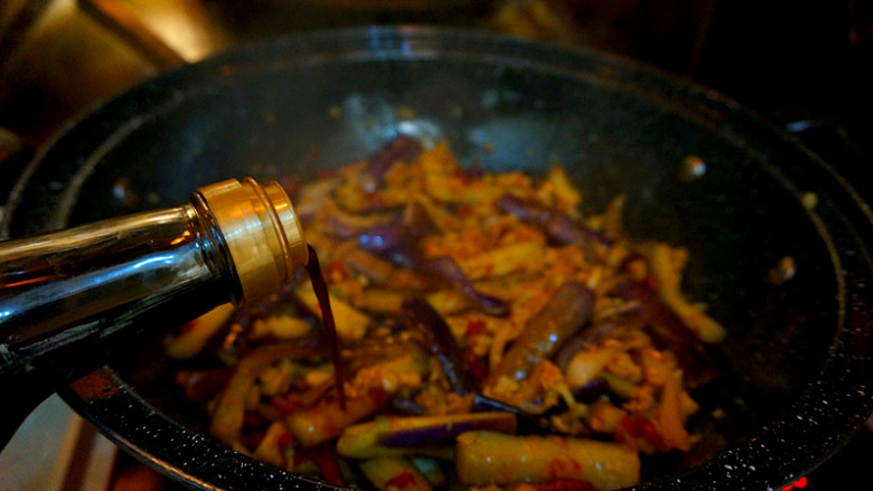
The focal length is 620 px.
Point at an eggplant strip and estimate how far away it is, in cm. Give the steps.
Pixel: (547, 331)
Endpoints: (493, 381), (589, 289)
Span in the image = √((589 - 493)² + (381 - 289)²) = 133 px
Physical span ≈ 5.7 cm
Distance = focal length · physical span / span in the image = 620 · 5.7 / 133 = 26.6 cm
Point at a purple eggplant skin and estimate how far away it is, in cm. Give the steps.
Pixel: (418, 433)
Endpoints: (337, 444), (514, 419)
Span in the image = √((514 - 337)² + (444 - 419)²) = 179 px
Physical span ≈ 6.4 cm
Distance = focal length · physical span / span in the image = 620 · 6.4 / 179 = 22.2 cm
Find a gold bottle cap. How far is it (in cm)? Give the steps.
Pixel: (257, 233)
Endpoints: (232, 179), (283, 284)
Span in the image = √((283 - 232)² + (284 - 179)²) = 117 px
Physical span ≈ 2.8 cm
Distance = focal length · physical span / span in the image = 620 · 2.8 / 117 = 14.8 cm
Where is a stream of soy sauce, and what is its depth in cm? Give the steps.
Pixel: (327, 321)
Endpoints: (310, 245), (345, 409)
Span in the image = √((345 - 310)² + (409 - 245)²) = 168 px
Physical span ≈ 5.6 cm
Distance = focal length · physical span / span in the image = 620 · 5.6 / 168 = 20.7 cm
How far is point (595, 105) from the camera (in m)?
0.331
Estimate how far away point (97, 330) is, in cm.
14.9
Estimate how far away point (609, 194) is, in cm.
34.3
